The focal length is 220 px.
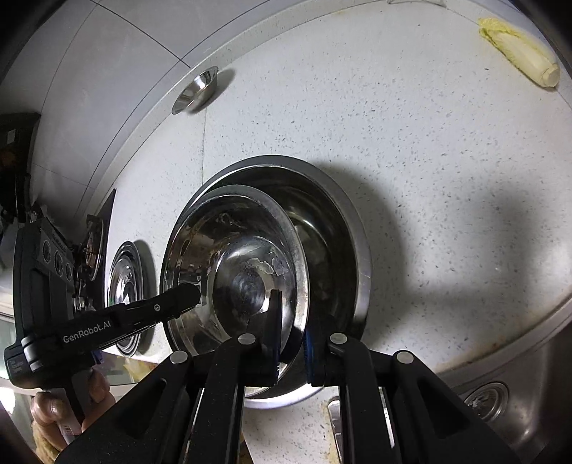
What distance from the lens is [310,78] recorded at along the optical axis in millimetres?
224

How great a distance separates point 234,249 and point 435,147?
0.182 metres

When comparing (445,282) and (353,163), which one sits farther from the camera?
(353,163)

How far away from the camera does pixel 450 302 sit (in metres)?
0.113

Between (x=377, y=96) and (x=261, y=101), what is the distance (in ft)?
0.513

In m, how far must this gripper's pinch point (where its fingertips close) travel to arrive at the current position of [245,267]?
0.042

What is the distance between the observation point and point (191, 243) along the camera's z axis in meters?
0.155

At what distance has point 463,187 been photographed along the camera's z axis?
0.401 feet

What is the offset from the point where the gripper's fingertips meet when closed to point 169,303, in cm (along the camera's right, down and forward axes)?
(-8.3, 0.8, 0.4)

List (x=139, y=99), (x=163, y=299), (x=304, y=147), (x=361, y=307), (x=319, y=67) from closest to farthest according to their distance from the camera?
(x=361, y=307) < (x=163, y=299) < (x=304, y=147) < (x=319, y=67) < (x=139, y=99)

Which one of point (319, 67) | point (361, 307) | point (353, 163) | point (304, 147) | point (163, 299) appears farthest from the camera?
point (319, 67)

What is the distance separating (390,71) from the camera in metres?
0.171

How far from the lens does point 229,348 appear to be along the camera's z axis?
65 mm

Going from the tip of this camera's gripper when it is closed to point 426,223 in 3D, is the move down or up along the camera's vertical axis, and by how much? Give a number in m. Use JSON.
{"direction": "up", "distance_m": 0.048}

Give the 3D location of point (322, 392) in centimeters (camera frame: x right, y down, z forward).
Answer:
(2.8, 11.8, 13.8)

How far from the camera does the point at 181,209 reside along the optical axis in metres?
0.275

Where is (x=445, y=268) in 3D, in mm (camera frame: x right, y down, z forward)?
(109, 20, 120)

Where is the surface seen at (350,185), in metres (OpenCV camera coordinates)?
(0.052, -0.044, 0.169)

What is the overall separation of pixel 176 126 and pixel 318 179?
1.358 feet

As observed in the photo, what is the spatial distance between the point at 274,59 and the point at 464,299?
414mm

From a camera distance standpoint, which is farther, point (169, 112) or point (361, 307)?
point (169, 112)

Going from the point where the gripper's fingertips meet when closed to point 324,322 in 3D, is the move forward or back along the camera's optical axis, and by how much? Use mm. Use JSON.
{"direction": "back", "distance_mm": 46}

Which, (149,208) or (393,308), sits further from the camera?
(149,208)

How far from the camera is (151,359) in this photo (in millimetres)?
248

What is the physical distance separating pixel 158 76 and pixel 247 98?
0.303 m

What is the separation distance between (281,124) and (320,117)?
0.047m

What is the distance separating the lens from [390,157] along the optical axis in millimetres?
156
